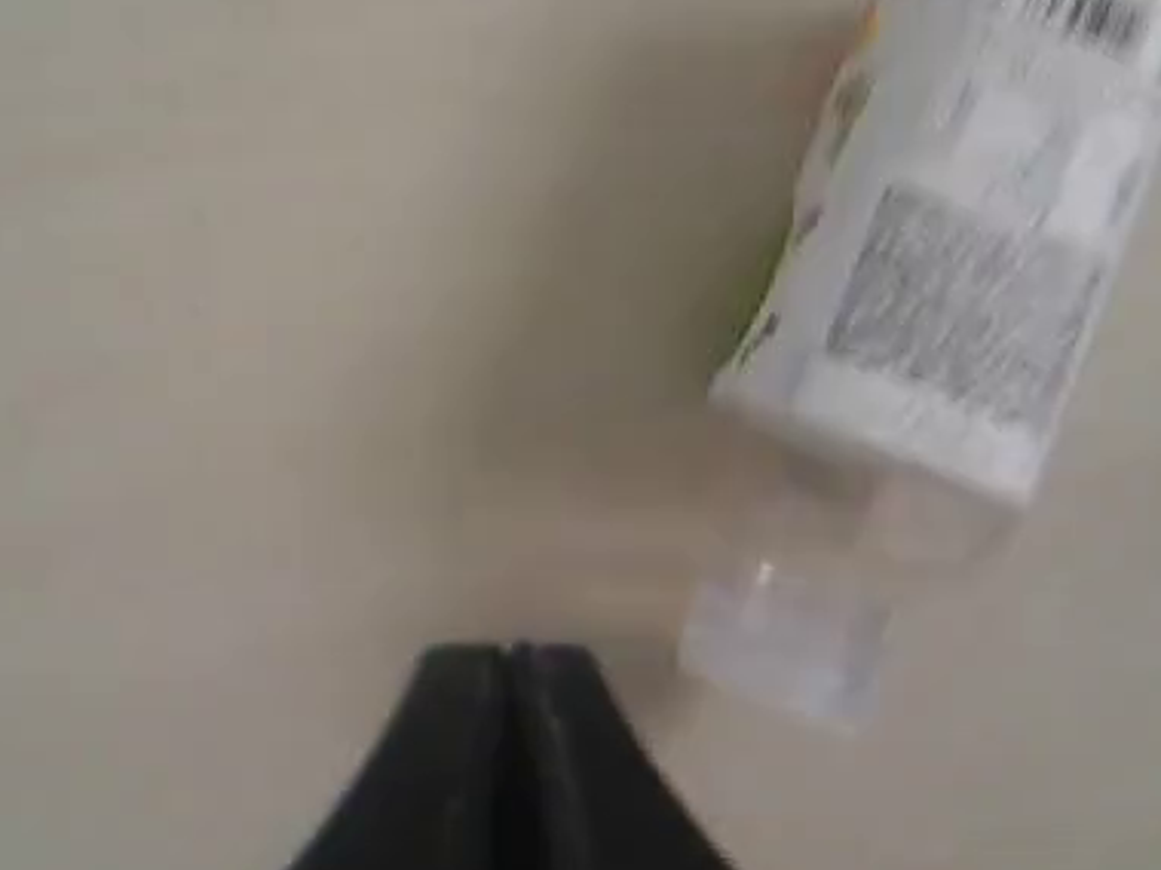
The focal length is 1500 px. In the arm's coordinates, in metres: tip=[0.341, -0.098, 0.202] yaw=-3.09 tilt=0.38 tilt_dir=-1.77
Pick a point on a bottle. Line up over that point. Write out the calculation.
Bottle: at (1006, 99)
Where the gripper would land: (415, 504)
Offset right in the picture ≈ 0.110 m
Offset up in the picture ≈ 0.082 m
Picture right, in the arm's axes = (cos(yaw), sin(yaw)) = (cos(-3.09), sin(-3.09)) = (-0.999, -0.052)
Picture up, in the arm's axes = (-sin(yaw), cos(yaw)) = (0.052, -0.999)
Move = offset right · picture right + offset up · picture up = 0.110 · (-0.999, -0.052) + 0.082 · (0.052, -0.999) = (-0.106, -0.088) m
Goal = tip + move = (0.341, -0.098) + (-0.106, -0.088) = (0.235, -0.186) m
Distance to move = √((-0.106)² + (-0.088)²) = 0.138 m
Lined up to begin with (within 0.02 m)? 0.138 ≥ 0.02, so no
